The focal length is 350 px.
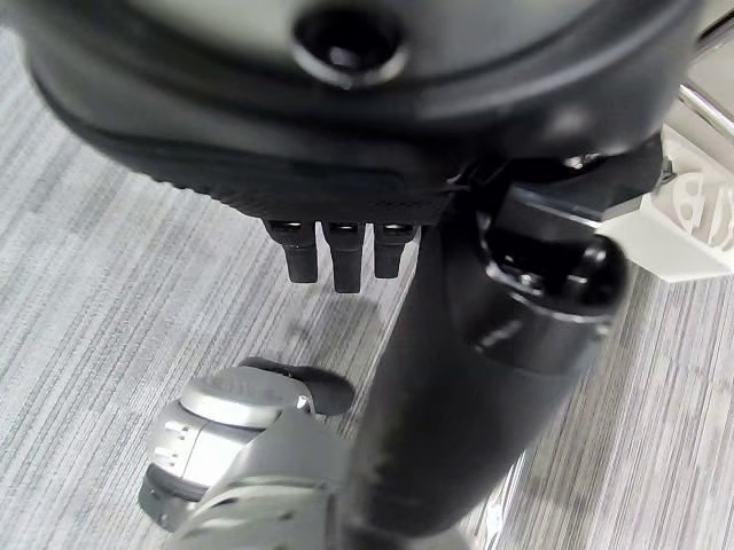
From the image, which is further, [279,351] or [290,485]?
[279,351]

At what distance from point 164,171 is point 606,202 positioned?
0.258 feet

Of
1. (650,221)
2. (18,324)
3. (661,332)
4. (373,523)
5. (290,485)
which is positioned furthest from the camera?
(661,332)

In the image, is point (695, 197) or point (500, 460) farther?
point (695, 197)

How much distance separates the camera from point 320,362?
0.602 meters

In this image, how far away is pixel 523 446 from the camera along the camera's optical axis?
83mm

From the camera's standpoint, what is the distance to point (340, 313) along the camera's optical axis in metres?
0.620

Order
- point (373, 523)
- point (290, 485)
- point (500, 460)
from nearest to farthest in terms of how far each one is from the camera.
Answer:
point (500, 460) → point (373, 523) → point (290, 485)

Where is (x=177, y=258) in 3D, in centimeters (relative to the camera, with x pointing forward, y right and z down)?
(56.6, -33.4, -4.8)

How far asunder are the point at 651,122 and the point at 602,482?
0.896 metres

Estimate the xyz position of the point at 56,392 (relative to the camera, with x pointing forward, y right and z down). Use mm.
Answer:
(508, -477, 152)

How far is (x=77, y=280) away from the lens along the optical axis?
0.531 meters

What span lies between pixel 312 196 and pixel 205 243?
1.906ft

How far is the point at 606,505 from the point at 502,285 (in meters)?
0.907

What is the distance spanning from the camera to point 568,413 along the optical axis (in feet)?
2.369

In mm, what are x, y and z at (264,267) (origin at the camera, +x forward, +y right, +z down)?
(596, -204, -35)

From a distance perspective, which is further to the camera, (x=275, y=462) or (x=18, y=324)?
(x=18, y=324)

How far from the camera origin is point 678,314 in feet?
2.698

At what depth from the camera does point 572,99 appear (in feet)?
0.163

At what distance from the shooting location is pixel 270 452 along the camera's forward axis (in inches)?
8.58

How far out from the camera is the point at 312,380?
56.9 cm

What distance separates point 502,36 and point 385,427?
0.287 feet

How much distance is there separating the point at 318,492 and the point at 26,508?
1.933 ft
